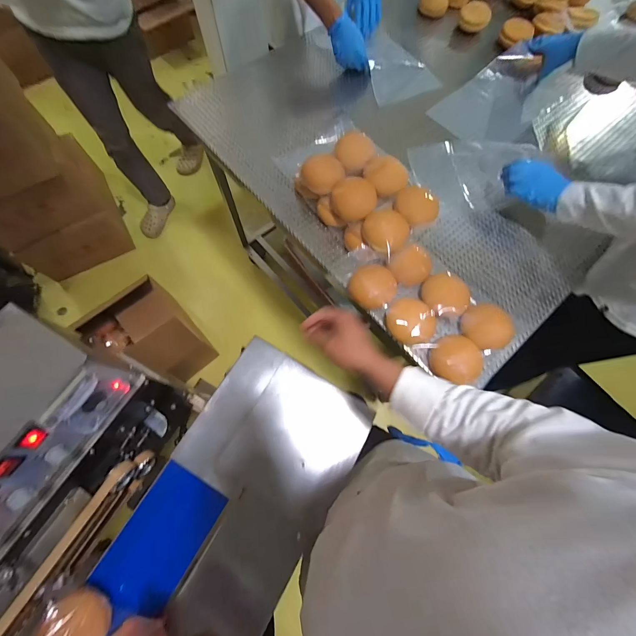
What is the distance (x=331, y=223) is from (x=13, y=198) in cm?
135.0

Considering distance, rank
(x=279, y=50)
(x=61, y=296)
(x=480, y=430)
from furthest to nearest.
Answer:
(x=61, y=296) > (x=279, y=50) > (x=480, y=430)

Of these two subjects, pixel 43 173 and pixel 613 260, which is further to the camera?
pixel 43 173

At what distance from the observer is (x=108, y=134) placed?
1.228m

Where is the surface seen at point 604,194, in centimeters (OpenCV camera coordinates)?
(53.0, -22.9, 54.7)

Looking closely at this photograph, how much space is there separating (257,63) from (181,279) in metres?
1.057

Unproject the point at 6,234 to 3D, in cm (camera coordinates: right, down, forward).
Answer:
(-130.8, -35.3, 124.2)

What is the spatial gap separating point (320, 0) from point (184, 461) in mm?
1117

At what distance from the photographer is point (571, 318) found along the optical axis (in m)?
1.138

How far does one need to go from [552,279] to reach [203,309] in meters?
1.464

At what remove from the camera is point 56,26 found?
2.865 ft

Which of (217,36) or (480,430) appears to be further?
(217,36)

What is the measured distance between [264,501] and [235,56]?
1.775 m

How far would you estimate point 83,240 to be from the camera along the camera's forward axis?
1504 mm

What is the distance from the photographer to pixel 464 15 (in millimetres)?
933

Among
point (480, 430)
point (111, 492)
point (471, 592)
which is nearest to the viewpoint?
point (471, 592)

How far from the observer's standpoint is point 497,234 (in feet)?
2.306

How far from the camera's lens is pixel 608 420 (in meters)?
1.168

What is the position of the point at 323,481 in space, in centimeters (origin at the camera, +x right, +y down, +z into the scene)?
(1.0, 31.3, 56.6)

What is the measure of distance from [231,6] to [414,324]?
1566mm

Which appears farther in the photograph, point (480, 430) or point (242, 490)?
point (242, 490)

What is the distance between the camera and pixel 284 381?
2.032ft

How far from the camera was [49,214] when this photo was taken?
51.34 inches
